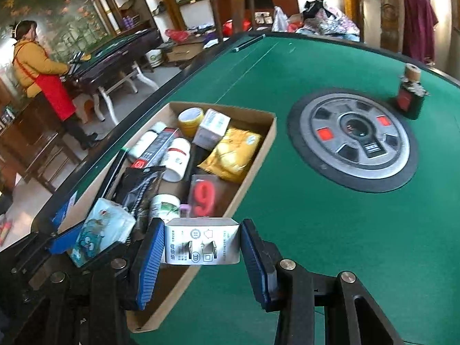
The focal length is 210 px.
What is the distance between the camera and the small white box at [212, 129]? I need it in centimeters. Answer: 27cm
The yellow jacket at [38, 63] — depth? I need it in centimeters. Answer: 111cm
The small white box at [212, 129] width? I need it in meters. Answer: 0.03m
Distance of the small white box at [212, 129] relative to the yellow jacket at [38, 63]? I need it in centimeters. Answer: 168cm
